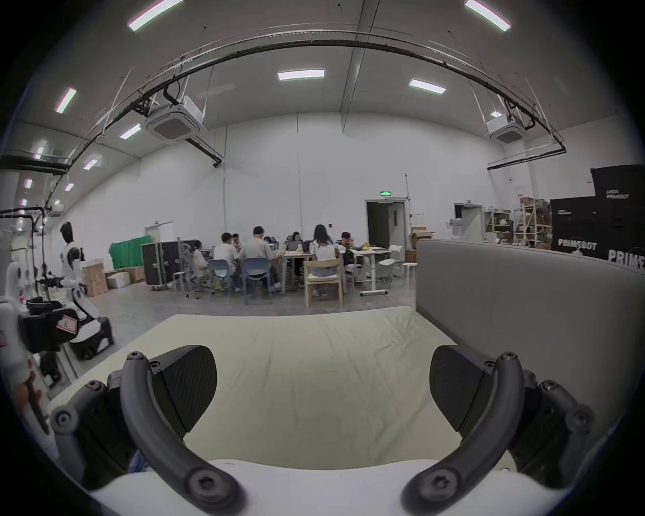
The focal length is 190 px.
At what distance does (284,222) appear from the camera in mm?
5958

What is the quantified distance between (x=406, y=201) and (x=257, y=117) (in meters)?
6.082

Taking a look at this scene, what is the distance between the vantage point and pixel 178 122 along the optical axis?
215.0 cm

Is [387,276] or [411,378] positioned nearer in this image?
[411,378]

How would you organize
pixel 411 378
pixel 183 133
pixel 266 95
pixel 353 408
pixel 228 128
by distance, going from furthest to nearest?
pixel 228 128 → pixel 266 95 → pixel 183 133 → pixel 411 378 → pixel 353 408

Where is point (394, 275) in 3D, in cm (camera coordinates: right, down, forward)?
(183.5, 45.0, 463.8)

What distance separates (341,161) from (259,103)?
3.404 m

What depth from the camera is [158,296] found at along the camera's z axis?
349.4cm

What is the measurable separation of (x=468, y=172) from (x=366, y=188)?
16.159 ft

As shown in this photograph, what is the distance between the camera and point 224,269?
3.233 metres

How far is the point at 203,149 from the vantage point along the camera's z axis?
4.208m

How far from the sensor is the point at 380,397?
0.550 m

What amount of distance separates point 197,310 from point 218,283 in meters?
1.225

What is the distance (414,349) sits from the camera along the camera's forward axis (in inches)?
31.75

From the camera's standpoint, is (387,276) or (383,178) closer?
(387,276)

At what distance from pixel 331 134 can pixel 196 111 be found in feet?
14.934

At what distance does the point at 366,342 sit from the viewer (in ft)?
3.079

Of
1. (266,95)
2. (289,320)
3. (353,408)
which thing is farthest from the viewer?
(266,95)

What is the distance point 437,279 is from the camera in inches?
38.92

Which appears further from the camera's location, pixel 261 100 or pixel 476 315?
pixel 261 100

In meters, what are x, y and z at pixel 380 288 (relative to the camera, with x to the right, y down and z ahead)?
(1.140, 0.592, 3.621)

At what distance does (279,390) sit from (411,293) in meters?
3.019

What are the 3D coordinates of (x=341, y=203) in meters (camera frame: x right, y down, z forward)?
(0.604, -1.752, 5.977)
